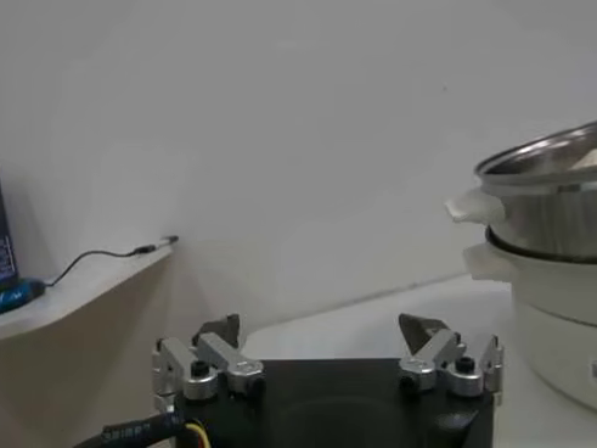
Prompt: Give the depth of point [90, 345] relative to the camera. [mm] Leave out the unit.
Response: 821

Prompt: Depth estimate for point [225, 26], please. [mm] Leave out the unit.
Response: 689

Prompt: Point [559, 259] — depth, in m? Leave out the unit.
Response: 0.31

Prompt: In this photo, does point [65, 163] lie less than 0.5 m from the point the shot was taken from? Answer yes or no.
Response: No.

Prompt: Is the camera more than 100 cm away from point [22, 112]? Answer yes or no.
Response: No.

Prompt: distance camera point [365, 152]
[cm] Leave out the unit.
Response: 70

